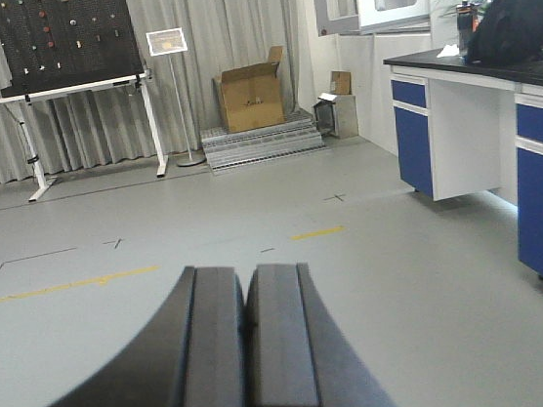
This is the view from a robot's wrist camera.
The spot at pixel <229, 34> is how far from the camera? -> 174 in
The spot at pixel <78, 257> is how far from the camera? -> 104 in
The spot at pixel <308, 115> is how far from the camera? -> 169 in
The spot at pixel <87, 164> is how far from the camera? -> 176 in
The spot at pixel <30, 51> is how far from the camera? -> 139 in
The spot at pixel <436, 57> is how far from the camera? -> 89 in
